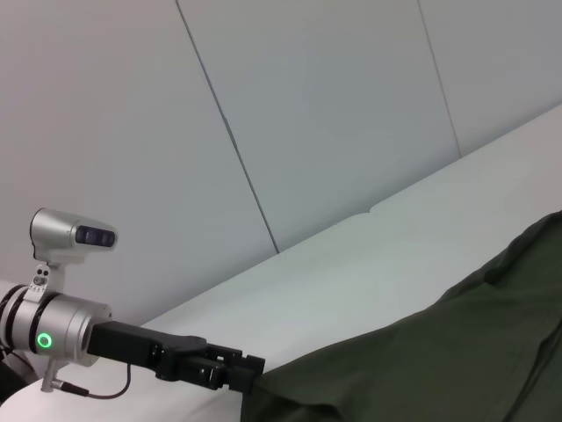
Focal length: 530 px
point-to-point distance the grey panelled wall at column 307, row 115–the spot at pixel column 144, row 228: 0.32 metres.
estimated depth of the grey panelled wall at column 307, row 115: 0.87 metres.
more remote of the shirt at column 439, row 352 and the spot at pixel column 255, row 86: The spot at pixel column 255, row 86.
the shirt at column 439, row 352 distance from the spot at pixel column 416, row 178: 0.56 metres.
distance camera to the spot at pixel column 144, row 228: 0.81 metres.
